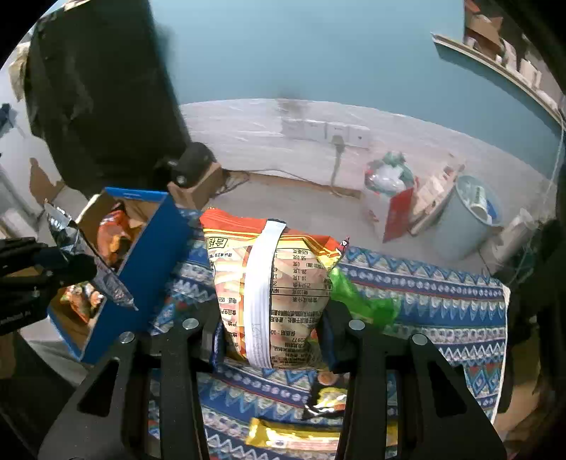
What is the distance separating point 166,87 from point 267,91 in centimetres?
45.8

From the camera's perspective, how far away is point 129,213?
424 mm

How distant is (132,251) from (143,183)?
0.701 m

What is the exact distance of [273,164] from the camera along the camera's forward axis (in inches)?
37.14

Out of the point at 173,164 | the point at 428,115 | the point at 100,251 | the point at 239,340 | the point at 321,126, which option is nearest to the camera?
the point at 239,340

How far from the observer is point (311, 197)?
3.103ft

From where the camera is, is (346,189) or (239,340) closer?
(239,340)

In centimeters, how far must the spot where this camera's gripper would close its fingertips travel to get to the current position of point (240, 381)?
21.3

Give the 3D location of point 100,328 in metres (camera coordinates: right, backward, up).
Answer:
(-0.231, -0.198, -0.128)

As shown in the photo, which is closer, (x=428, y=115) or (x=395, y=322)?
(x=395, y=322)

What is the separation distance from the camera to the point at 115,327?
0.228 m

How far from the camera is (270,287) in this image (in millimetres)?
79

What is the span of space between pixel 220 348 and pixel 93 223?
47.7 centimetres

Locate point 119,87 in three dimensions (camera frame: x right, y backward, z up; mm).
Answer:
(-563, -501, 519)

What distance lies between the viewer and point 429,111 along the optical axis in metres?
0.500

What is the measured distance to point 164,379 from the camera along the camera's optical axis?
0.046m

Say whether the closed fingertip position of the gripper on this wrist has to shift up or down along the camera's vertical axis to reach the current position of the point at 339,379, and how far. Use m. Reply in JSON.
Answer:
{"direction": "down", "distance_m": 0.149}

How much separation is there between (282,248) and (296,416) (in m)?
0.275

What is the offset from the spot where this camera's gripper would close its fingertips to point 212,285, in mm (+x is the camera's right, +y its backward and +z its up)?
(-101, -200, -48)

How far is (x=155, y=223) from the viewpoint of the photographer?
0.301m

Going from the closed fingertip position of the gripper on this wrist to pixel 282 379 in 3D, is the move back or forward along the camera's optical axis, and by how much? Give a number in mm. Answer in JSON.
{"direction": "forward", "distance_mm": 123}

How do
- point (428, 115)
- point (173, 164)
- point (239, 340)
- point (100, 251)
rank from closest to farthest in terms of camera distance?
point (239, 340) < point (100, 251) < point (428, 115) < point (173, 164)

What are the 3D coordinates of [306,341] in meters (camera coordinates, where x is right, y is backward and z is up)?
(0.012, -0.080, -0.044)

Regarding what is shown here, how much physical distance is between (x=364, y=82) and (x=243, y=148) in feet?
1.918

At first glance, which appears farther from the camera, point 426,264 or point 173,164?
point 173,164

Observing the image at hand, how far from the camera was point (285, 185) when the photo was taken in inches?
39.52

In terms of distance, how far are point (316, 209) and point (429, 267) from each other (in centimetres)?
63.3
